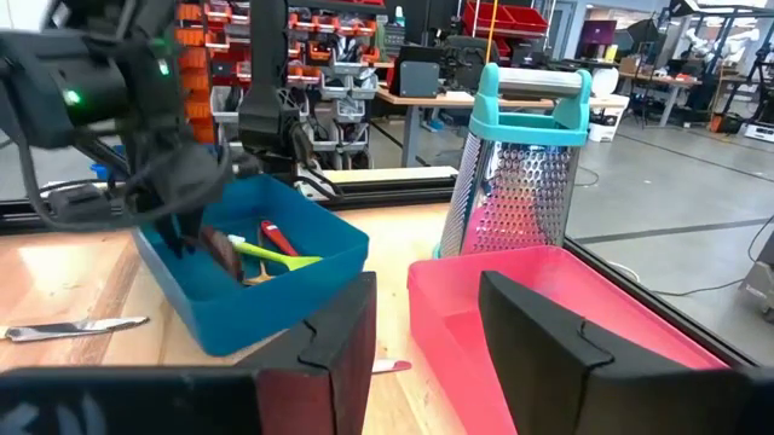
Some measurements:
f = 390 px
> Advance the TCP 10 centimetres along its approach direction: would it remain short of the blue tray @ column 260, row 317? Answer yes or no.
yes
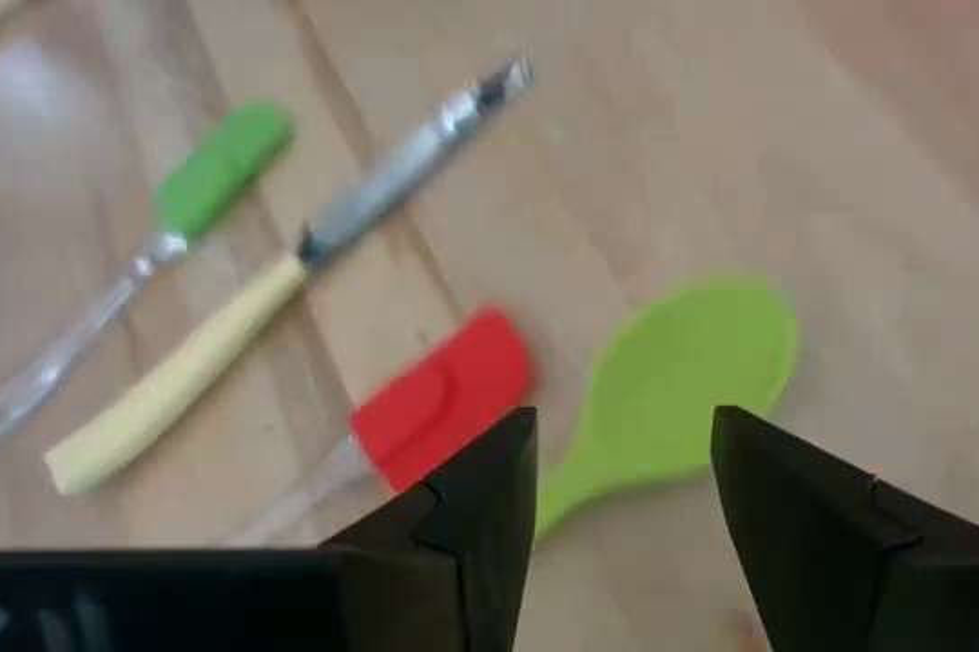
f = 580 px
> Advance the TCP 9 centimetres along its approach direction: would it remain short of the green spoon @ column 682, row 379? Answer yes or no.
no
